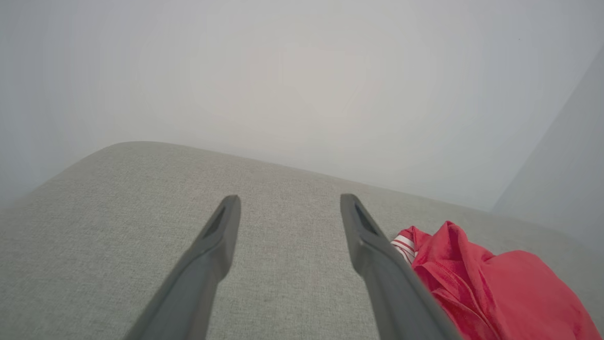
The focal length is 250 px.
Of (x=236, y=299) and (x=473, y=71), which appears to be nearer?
(x=236, y=299)

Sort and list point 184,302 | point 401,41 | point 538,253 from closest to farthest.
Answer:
point 184,302 → point 538,253 → point 401,41

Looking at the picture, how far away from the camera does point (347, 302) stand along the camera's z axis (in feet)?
0.80

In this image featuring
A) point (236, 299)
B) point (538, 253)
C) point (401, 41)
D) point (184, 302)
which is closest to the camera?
point (184, 302)

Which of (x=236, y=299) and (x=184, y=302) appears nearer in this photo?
(x=184, y=302)

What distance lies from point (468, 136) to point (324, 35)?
46.3 centimetres

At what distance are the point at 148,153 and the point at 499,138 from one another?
0.84 m

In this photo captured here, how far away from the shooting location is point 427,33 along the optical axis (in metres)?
0.56

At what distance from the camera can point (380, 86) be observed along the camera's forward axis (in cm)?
61.1

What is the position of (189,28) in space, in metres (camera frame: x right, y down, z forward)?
(-0.242, -0.305, 0.539)

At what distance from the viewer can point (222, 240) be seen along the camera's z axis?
0.08 metres

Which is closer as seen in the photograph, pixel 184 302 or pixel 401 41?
pixel 184 302

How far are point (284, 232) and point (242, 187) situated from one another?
0.11 meters

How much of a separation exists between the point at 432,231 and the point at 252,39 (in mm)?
517

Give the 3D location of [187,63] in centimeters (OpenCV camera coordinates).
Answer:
(-26.1, -24.4, 57.3)

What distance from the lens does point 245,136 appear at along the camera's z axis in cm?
65.7

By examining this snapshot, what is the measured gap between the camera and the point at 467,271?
25.3 cm

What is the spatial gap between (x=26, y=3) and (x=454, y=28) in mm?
935

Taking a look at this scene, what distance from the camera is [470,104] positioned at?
638 millimetres

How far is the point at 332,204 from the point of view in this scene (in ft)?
1.29

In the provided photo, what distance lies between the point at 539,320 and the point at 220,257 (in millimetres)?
320

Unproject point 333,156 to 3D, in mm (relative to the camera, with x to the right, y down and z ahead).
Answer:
(86, -37, 689)

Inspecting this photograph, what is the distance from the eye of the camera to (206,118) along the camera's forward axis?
633 millimetres
